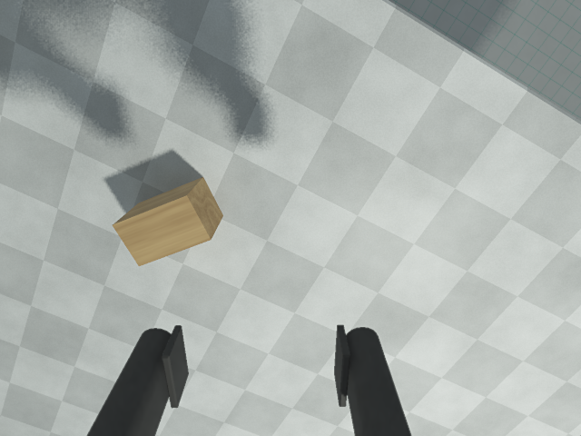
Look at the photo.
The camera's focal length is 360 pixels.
Estimate depth: the block located at 170,222. Roughly is fine.
Answer:
It's about 0.21 m away.
Please tell me the depth of the spot at 103,258 as seen from the camera. Roughly is fine.
Answer:
About 0.26 m.
Estimate the distance that separates the block located at 170,222 and the spot at 208,365. Roughly is fine.
Answer:
Roughly 0.15 m in a straight line.
What's farther from the viewpoint: the spot at 178,42 or the spot at 208,365?
Answer:
the spot at 208,365
what depth is the spot at 113,221 at
Roughly is fine.
Answer:
Maybe 0.25 m.
Distance from the spot at 103,258 to the spot at 69,106? Roughly is fine.
Answer:
They're about 0.11 m apart.
